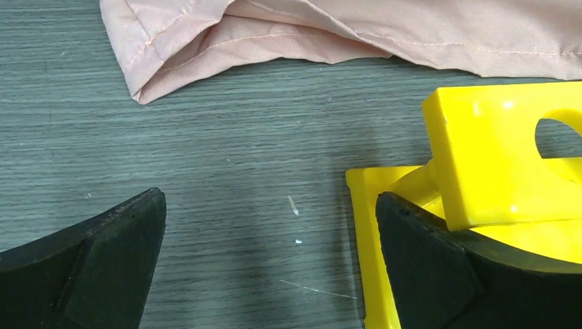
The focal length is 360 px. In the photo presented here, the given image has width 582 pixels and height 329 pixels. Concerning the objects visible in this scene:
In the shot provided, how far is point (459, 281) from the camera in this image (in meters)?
0.085

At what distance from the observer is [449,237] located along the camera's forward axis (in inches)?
3.72

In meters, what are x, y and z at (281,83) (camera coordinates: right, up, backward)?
(-0.005, 0.046, -0.197)

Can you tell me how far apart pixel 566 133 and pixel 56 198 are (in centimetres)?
27.1

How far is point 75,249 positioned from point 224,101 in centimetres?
12.1

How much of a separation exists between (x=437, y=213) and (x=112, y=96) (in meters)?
0.169

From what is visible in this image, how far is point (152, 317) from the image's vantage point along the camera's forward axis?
15.6 cm

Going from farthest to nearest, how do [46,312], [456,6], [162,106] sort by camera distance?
[456,6] → [162,106] → [46,312]

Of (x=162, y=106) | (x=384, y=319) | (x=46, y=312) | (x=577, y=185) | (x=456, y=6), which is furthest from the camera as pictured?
(x=456, y=6)

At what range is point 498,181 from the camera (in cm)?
9.2

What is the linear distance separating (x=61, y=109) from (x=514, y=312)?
0.680 ft

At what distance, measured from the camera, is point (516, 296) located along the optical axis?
6.5cm

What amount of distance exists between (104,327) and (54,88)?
0.146 m

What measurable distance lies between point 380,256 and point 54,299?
0.121 m

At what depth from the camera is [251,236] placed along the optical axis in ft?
0.558

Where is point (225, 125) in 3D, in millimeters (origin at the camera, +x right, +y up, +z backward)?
(-35, 21, -186)

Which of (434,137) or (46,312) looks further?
(434,137)

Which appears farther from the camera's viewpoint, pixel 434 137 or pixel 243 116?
pixel 243 116

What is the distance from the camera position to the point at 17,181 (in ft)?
0.553

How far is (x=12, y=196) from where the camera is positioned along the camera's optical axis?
166mm

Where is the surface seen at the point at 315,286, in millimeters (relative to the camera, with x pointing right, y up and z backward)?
(11, -57, -166)

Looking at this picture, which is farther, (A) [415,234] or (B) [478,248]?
(A) [415,234]

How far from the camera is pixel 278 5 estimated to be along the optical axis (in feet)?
0.560
